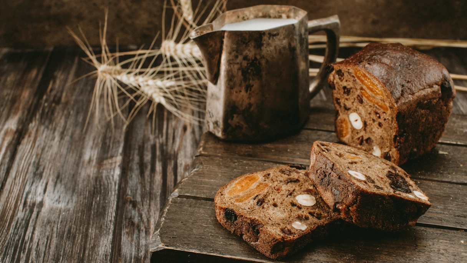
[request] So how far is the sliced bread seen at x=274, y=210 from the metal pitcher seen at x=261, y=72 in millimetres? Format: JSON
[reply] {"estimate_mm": 109}
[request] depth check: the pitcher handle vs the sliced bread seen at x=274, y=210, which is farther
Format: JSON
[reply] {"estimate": "pitcher handle"}
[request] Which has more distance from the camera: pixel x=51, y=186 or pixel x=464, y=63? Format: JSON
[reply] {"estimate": "pixel x=464, y=63"}
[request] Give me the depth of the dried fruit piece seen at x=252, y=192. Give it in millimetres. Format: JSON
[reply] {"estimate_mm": 378}
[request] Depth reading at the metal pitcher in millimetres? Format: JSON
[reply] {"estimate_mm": 414}
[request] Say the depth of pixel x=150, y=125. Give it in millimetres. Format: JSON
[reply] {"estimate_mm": 516}
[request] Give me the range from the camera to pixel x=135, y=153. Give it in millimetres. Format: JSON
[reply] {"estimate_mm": 481}
